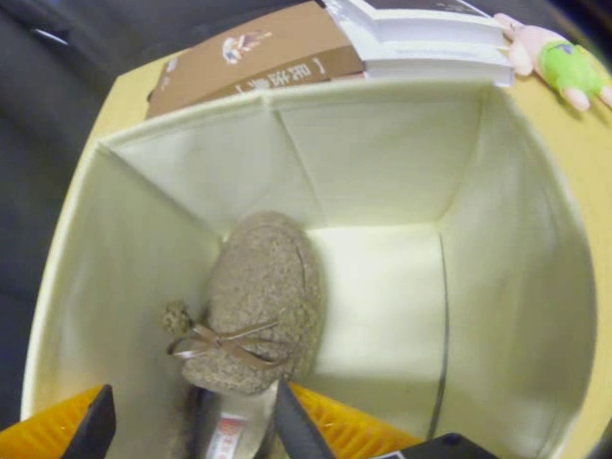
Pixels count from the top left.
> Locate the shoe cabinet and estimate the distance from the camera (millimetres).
I can't find the shoe cabinet in this picture.
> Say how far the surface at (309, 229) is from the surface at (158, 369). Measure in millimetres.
My estimate is 154 mm.
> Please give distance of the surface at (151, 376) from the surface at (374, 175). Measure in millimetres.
About 186 mm, straight-line.
